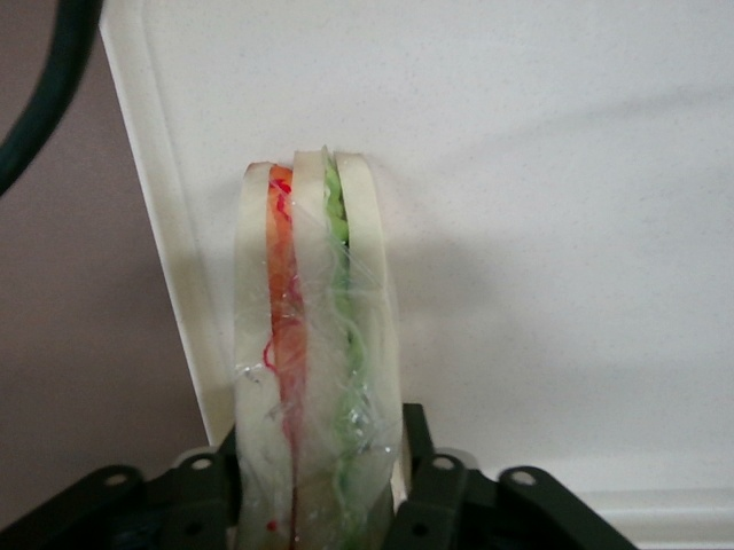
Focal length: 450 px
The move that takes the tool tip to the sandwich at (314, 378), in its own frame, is 0.3 centimetres to the left, 3.2 centimetres up and 3.7 centimetres back.
